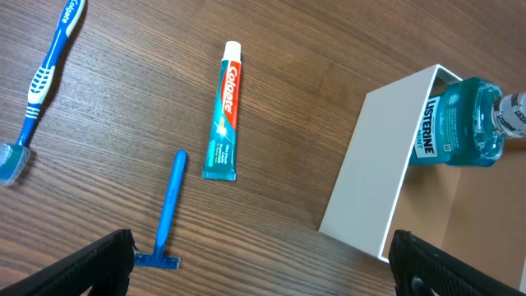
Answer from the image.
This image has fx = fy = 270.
- Drag the blue bottle near (472, 117) horizontally toward the nearest side edge of the frame. Which of its sides is at the front, right or left?
= right
- Scanning this photo from top to bottom, which do you reach first, the blue bottle near (472, 117) or the toothpaste?
= the blue bottle
- Which of the toothpaste or the blue bottle near (472, 117) could be slid left, as the camera sees it, without getting any closer to the other?
= the toothpaste
